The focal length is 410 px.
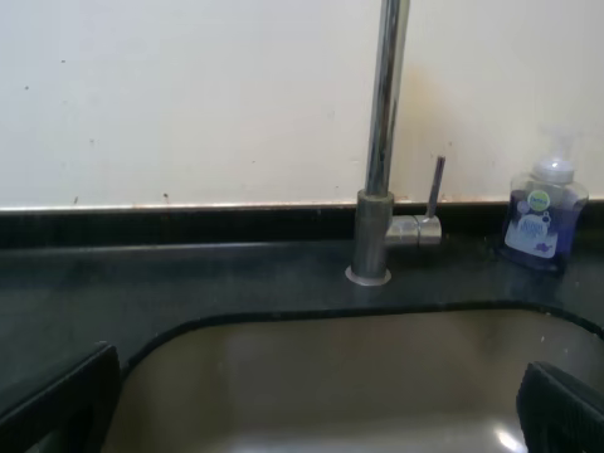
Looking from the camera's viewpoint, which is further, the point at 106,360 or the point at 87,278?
the point at 87,278

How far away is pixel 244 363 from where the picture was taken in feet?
1.26

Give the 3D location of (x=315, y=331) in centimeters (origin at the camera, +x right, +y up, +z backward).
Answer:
(1.3, -9.8, -38.4)

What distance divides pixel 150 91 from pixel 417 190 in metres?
0.33

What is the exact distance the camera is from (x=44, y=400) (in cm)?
7.5

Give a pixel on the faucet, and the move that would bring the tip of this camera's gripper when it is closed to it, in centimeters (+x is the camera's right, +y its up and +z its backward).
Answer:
(381,139), offset (7.0, 11.7, -28.4)

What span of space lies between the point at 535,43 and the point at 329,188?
11.36 inches

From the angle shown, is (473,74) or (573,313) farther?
(473,74)

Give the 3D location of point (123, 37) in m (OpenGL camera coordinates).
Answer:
(-0.179, 0.190, -0.421)

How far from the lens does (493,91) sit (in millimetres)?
477

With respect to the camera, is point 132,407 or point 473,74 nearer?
point 132,407

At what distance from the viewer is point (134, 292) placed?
42.0 cm

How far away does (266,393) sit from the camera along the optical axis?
0.40 metres

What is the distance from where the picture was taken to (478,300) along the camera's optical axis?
39.9cm

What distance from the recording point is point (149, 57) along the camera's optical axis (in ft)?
1.41

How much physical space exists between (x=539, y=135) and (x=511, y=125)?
4.2cm

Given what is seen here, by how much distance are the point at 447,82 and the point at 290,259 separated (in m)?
0.27

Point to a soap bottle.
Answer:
(541,214)

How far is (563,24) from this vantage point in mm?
454
